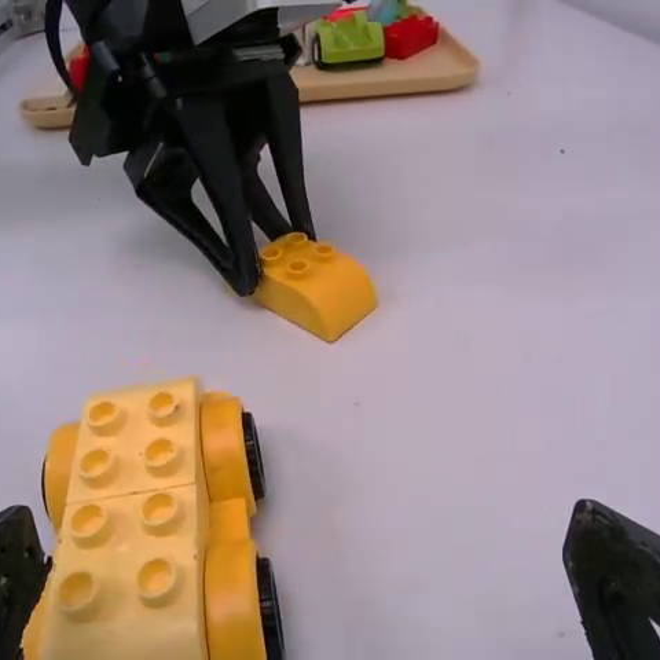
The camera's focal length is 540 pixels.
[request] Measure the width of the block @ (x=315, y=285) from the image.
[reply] approximately 3.6 cm
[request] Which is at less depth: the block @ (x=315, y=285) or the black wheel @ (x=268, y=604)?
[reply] the black wheel
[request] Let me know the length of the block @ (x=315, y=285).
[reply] approximately 5.2 cm
